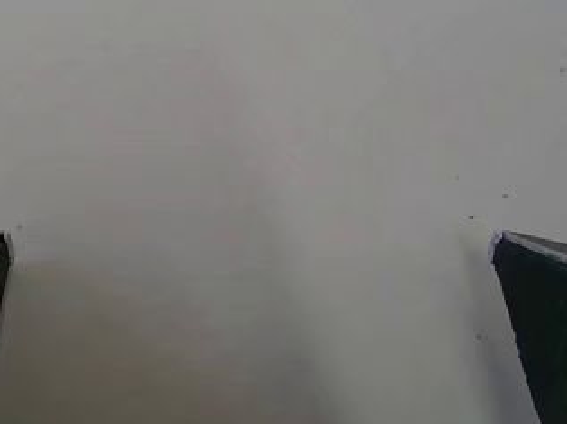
The camera's distance to the surface at (x=211, y=286) comes out to 11 centimetres.
Behind the surface at (x=144, y=331), at a greater camera distance, sits the surface at (x=243, y=157), by 2 centimetres.
A straight line from the surface at (x=229, y=209) to the surface at (x=143, y=94) would be 3 centimetres long.
In camera coordinates, the surface at (x=143, y=94) has a depth of 14 centimetres.
The 3D distance between the surface at (x=263, y=128) and the surface at (x=211, y=286) comes to 4 centimetres.
From the lens, the surface at (x=263, y=128) is about 13 centimetres away.
